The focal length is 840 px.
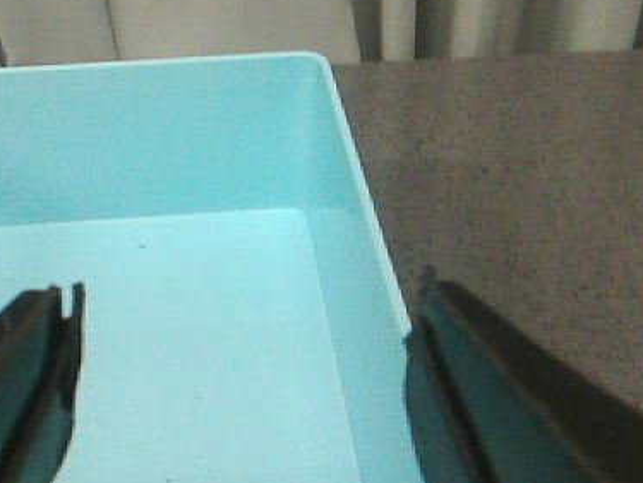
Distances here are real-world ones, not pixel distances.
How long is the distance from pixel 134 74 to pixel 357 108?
207 millimetres

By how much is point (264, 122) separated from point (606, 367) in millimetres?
206

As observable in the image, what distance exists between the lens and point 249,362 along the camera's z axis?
405mm

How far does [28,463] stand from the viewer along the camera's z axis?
0.316 ft

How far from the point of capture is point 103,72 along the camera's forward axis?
16.76 inches

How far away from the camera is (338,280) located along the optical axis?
0.393 metres

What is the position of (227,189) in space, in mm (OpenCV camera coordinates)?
(-54, -30, 483)

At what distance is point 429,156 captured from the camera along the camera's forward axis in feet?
1.804

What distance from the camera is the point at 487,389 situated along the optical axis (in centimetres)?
9.6

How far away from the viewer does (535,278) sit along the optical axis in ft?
1.511

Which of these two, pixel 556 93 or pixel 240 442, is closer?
pixel 240 442

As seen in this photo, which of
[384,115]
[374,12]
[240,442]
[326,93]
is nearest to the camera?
[240,442]

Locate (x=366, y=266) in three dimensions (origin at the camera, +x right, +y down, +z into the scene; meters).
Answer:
(0.017, 0.009, 0.329)

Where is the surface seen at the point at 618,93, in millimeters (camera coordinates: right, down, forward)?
(209, -106, 616)

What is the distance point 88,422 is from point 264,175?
0.565 ft

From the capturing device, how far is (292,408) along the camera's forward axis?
0.385 m

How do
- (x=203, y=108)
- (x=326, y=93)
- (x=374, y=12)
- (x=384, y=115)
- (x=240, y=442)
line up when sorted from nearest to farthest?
(x=240, y=442), (x=326, y=93), (x=203, y=108), (x=384, y=115), (x=374, y=12)

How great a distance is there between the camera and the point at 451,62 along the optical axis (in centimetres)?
65.5

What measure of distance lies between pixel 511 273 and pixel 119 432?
21.9 cm

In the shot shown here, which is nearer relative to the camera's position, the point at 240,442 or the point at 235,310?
the point at 240,442

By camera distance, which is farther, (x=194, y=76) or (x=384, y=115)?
(x=384, y=115)

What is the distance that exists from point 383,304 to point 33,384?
0.683ft

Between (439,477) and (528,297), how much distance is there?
0.351 m
